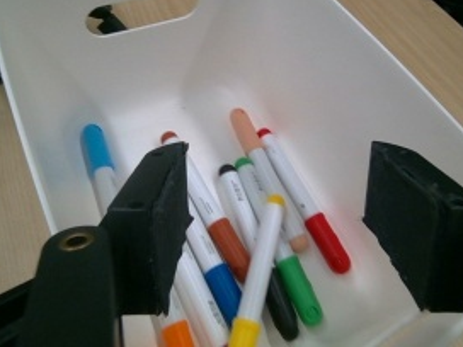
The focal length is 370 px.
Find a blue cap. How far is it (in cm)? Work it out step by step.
Position in the image: (220, 281)
Endpoints: (215, 300), (239, 288)
Span in pixels = √((239 − 215)² + (300 − 288)²) = 27 px
Actual span ≈ 1.7 cm
Distance from the camera = focal length × actual span / span in pixels = 370 × 1.7 / 27 = 23.3 cm
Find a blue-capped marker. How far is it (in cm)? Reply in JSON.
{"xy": [99, 164], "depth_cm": 27.6}
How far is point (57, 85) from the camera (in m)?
0.255
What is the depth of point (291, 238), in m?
0.269
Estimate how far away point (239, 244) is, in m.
0.256
